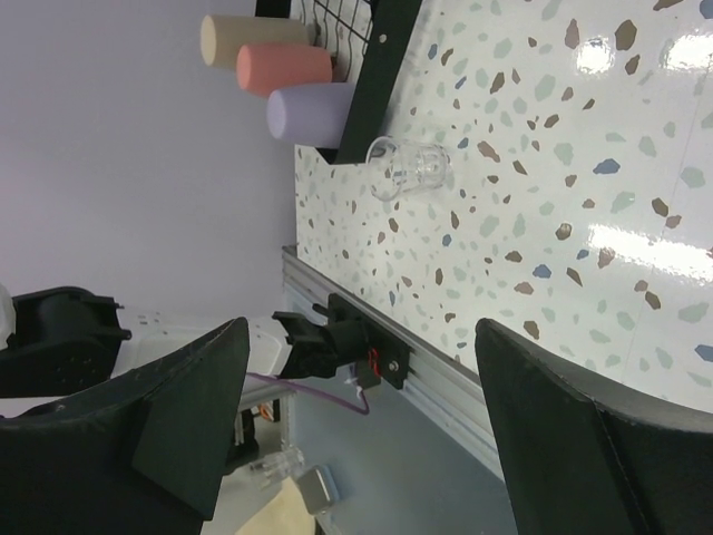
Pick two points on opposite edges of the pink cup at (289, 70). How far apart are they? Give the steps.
True size ≈ 12.0 cm
Edge pixels: (236, 70), (332, 70)
Size in the image = 332 - 236 = 96 px
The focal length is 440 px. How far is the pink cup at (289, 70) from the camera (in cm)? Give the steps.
Depth = focal length · true size / size in the image = 440 · 12.0 / 96 = 55.0 cm
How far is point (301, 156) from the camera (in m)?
0.74
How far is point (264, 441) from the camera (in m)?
2.67
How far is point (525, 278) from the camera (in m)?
0.40
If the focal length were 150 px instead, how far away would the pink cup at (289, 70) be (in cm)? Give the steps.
Depth = focal length · true size / size in the image = 150 · 12.0 / 96 = 18.8 cm
